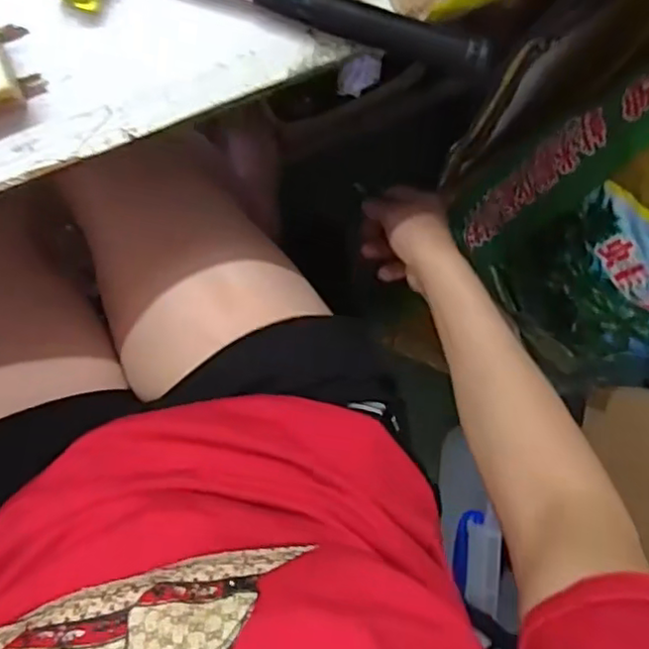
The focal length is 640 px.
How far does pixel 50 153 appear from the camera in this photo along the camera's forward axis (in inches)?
13.12

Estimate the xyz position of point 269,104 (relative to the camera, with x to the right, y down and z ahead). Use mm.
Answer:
(-75, -298, 855)

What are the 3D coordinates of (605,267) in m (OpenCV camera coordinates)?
(0.253, -0.053, 0.579)

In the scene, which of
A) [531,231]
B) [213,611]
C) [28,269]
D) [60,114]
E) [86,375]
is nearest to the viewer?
[213,611]

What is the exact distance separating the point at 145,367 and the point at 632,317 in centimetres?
43.1

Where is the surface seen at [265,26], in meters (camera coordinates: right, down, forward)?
(-0.033, -0.163, 0.344)

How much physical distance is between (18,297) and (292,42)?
1.060ft

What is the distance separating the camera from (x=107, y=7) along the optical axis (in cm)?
33.7

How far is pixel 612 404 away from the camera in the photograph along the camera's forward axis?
0.71 metres

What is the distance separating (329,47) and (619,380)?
25.60 inches

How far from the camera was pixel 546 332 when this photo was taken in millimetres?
722

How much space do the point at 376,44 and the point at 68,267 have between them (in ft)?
1.09

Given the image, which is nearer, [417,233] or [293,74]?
[293,74]

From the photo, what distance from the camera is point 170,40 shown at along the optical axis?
342mm

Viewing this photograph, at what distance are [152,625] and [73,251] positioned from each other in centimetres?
39.2

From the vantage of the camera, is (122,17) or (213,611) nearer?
(213,611)

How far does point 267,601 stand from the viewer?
0.728ft

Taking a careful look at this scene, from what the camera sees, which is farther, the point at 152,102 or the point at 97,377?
the point at 97,377

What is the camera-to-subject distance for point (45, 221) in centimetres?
52.6

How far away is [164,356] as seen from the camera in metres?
0.46

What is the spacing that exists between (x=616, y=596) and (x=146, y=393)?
1.095 feet

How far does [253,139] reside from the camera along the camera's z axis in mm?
855

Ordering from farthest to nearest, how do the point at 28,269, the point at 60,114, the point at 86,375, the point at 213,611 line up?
the point at 28,269
the point at 86,375
the point at 60,114
the point at 213,611
